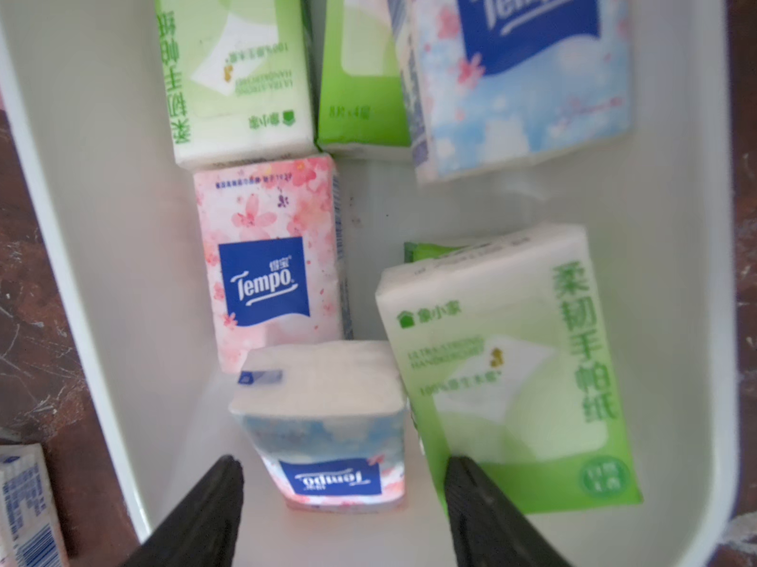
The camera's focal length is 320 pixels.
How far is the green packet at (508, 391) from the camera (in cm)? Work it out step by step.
True size ~ 7.2 cm
Opposite edges: (476, 244), (535, 512)
Size in the image = sqrt((535 - 476)**2 + (512 - 244)**2) = 274 px
Distance from the camera = focal length * true size / size in the image = 320 * 7.2 / 274 = 8.4 cm
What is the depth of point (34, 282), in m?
0.164
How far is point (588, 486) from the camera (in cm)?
8.7
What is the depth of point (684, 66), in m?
0.069
